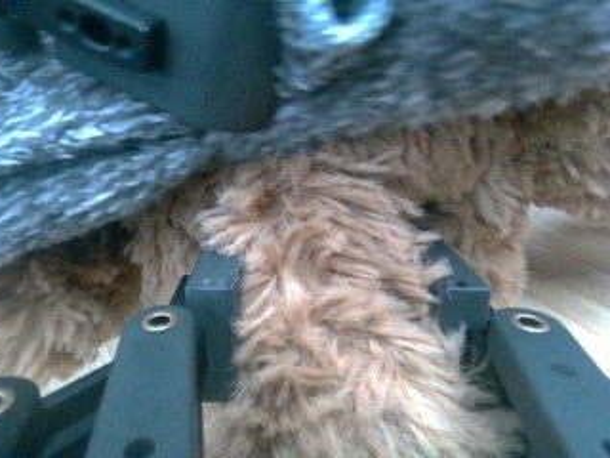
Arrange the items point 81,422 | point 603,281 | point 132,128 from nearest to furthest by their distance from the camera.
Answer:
point 81,422, point 132,128, point 603,281

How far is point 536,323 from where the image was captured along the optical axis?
73mm

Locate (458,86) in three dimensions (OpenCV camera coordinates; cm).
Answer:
(3.0, -2.8, 8.2)

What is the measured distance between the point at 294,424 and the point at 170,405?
0.077ft

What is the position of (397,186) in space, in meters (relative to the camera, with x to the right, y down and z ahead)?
(0.019, -0.009, 0.087)

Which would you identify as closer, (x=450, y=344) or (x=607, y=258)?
(x=450, y=344)

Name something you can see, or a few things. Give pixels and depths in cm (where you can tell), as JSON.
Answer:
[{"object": "grey garment", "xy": [23, 172]}, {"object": "bear", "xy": [328, 315], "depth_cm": 7.3}]

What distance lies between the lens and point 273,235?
78mm

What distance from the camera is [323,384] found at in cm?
6.7

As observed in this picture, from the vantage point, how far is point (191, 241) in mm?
92

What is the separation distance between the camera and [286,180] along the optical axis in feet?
0.262

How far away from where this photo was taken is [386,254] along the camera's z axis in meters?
0.079

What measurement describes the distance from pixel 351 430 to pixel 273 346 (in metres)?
0.018

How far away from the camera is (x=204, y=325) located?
73mm

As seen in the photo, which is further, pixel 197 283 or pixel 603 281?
pixel 603 281

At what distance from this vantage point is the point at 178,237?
9.4 centimetres
